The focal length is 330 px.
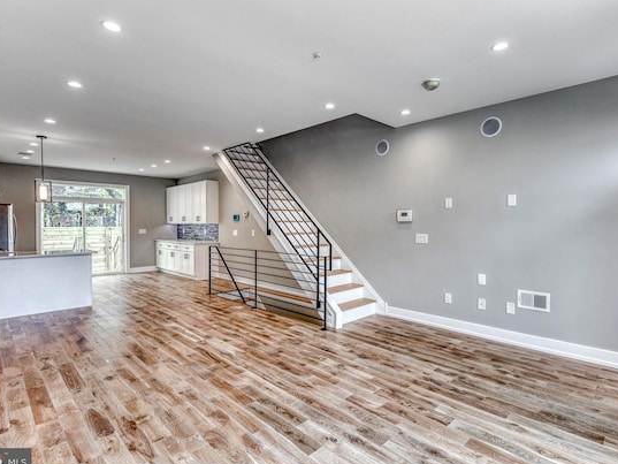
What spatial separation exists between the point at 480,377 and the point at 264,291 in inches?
171

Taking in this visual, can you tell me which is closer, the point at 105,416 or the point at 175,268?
the point at 105,416

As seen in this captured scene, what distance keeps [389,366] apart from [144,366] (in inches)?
91.2

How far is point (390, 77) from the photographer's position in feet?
10.2

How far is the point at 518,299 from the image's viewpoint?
3.67 meters

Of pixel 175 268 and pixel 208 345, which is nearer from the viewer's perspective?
pixel 208 345

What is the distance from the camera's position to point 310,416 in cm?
237

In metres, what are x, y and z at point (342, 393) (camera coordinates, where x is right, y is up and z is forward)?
(0.27, -1.29, 2.69)

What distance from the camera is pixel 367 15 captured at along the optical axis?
85.6 inches

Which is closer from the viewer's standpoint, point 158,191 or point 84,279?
point 84,279

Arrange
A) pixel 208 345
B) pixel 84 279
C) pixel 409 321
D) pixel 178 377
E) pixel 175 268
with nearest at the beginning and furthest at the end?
1. pixel 178 377
2. pixel 208 345
3. pixel 409 321
4. pixel 84 279
5. pixel 175 268

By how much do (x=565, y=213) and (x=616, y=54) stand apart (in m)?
1.45

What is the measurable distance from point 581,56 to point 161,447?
422cm

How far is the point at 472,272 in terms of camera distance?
4.03 meters

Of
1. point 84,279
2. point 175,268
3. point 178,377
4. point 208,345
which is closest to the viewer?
point 178,377

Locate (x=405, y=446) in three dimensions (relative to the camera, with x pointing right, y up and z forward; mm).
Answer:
(597, -1315, 2044)

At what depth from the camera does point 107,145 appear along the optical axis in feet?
19.1

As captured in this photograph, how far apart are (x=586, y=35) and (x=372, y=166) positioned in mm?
2909

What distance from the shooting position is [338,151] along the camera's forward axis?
5.56 metres

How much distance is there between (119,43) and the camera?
257 cm

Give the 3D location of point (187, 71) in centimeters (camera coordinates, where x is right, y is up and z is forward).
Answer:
(-110, 145, 305)

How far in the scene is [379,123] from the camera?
4.91 metres

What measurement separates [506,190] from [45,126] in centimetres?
603
